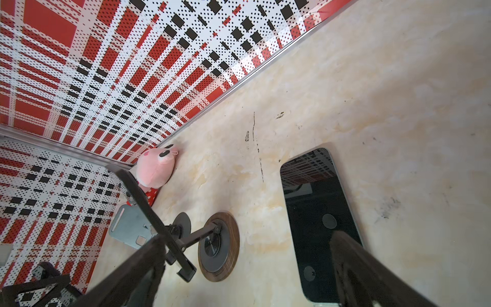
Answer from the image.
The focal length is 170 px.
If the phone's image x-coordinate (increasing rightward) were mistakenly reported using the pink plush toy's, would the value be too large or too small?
Too small.
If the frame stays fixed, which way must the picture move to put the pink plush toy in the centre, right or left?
Right.
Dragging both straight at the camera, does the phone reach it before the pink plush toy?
Yes.
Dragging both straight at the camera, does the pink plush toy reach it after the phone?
Yes.
